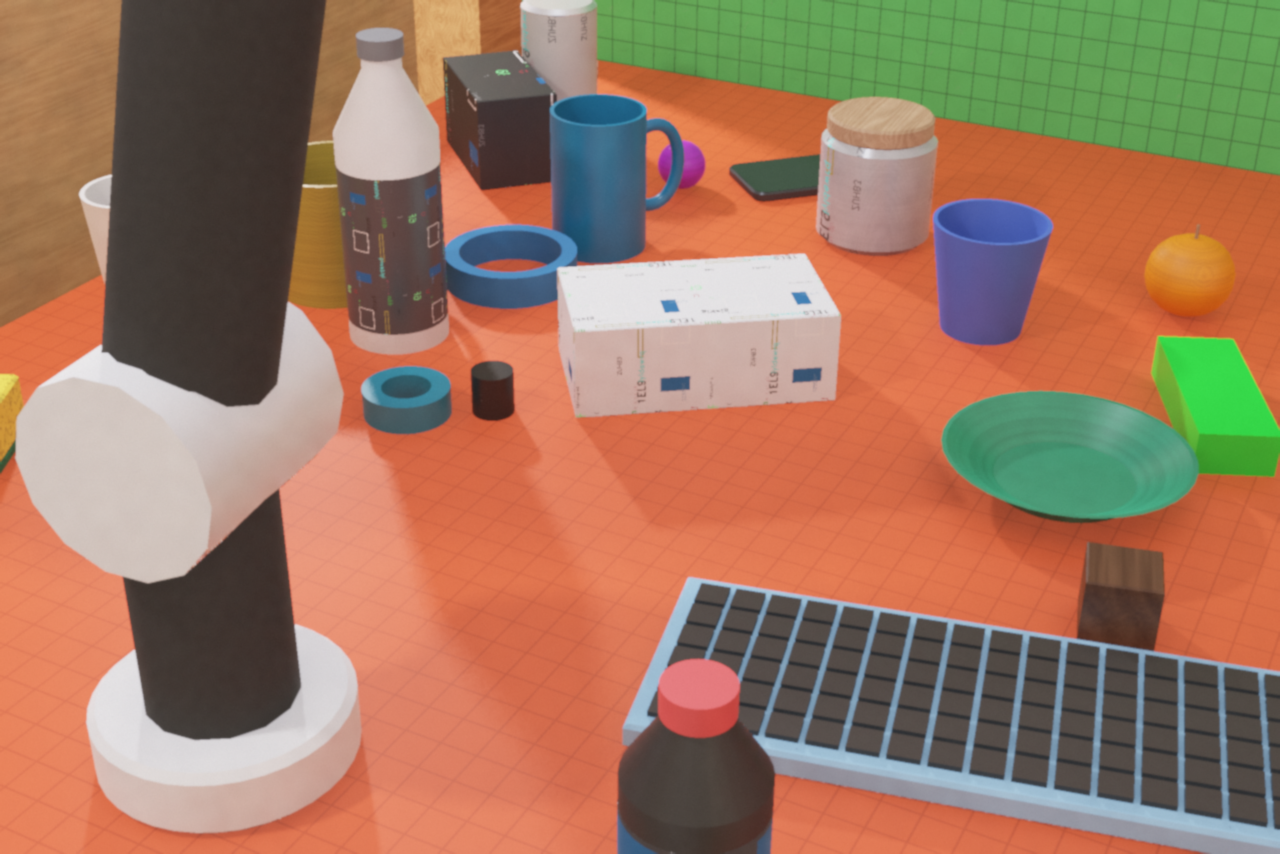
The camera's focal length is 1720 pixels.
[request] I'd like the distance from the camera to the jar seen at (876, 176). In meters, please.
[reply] Around 1.287 meters
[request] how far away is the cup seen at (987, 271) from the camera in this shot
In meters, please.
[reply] Around 1.157 meters
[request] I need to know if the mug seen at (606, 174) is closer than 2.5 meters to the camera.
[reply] Yes
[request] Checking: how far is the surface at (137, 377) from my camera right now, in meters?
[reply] Around 0.673 meters
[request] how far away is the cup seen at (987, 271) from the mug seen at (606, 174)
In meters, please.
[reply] Around 0.295 meters
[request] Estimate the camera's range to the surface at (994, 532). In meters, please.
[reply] Around 0.988 meters
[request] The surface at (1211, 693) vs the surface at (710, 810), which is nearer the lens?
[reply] The surface at (710, 810)
